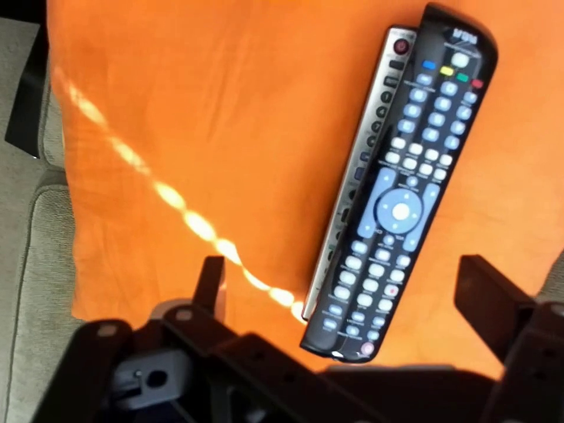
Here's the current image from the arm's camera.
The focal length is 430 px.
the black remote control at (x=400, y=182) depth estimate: 24 centimeters
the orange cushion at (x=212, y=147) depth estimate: 27 centimeters
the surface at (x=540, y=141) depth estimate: 28 centimeters
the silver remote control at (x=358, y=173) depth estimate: 26 centimeters
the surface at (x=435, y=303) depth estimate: 31 centimeters
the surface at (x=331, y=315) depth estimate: 26 centimeters
